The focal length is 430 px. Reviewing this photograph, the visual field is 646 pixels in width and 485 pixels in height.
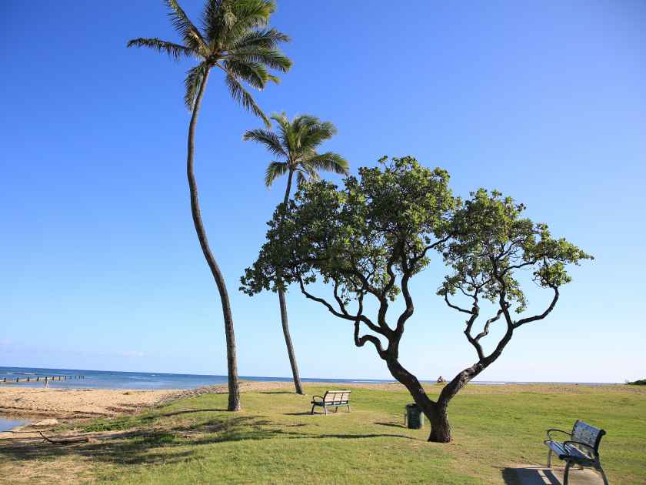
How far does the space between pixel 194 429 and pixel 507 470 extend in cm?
1037

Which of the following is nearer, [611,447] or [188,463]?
[188,463]

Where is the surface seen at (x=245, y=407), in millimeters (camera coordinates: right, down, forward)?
(-3510, 7491, 19469)

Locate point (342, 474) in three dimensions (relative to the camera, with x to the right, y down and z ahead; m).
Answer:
(0.40, 4.70, 8.70)

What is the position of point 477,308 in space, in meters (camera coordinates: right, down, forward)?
(5.49, 2.34, 15.27)

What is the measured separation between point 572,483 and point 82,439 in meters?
13.1

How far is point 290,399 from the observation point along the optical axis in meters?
23.9

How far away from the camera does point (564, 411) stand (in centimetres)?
2081

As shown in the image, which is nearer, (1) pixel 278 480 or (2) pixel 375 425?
(1) pixel 278 480

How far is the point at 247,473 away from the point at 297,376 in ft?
62.4

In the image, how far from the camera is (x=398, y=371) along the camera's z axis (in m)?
14.0

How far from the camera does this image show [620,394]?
94.2 feet

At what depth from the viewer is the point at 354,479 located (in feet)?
27.4

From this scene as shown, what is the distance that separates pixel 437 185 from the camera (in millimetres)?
14062

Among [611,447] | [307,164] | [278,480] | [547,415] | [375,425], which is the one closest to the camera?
[278,480]

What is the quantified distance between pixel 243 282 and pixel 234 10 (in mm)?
11957

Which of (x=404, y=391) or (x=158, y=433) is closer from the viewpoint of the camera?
(x=158, y=433)

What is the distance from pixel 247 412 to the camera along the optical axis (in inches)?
708

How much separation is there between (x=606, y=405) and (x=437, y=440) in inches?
621

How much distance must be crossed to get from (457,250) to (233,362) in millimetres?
10493

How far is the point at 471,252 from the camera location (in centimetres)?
1447

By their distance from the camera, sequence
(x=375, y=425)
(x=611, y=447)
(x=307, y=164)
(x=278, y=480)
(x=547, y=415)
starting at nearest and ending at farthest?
1. (x=278, y=480)
2. (x=611, y=447)
3. (x=375, y=425)
4. (x=547, y=415)
5. (x=307, y=164)

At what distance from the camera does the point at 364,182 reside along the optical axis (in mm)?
14633
